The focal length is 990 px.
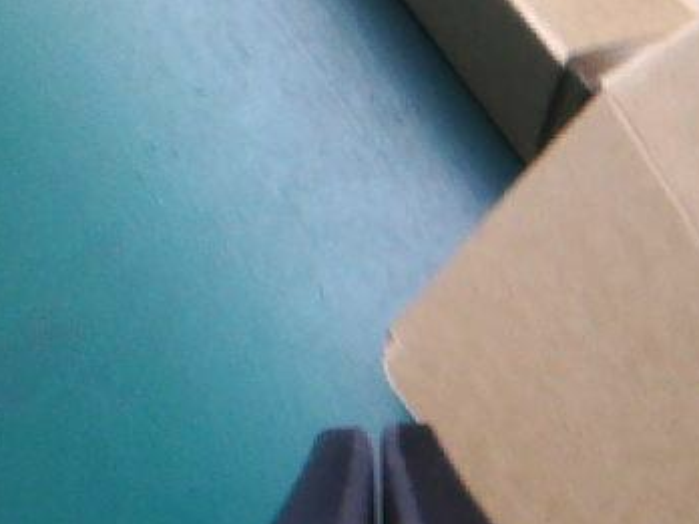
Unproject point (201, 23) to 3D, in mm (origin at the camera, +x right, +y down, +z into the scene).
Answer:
(-59, -96, 399)

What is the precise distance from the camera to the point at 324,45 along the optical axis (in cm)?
39.2

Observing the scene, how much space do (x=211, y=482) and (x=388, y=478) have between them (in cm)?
26.0

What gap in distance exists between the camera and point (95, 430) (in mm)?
359

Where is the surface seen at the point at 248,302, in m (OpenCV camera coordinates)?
(-0.037, 0.015, 0.367)

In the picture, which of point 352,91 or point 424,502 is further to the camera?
point 352,91

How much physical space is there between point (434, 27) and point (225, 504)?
184 millimetres

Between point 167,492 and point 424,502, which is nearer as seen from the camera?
point 424,502

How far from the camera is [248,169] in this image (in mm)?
381

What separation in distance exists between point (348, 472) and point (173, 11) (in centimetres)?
33.1

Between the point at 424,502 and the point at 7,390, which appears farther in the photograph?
the point at 7,390

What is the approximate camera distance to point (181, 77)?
39.4 centimetres

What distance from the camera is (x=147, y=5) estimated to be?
1.324 feet

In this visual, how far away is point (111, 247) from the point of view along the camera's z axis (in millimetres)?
377

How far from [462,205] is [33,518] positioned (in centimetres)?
18.9

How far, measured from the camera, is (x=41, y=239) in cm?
38.0

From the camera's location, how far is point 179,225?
37.7 centimetres

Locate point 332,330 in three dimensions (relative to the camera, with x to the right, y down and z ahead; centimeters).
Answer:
(-0.6, 2.5, 36.1)

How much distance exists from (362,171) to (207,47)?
0.271ft

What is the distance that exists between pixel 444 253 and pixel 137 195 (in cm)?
12.0

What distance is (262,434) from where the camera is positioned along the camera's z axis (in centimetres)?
35.4
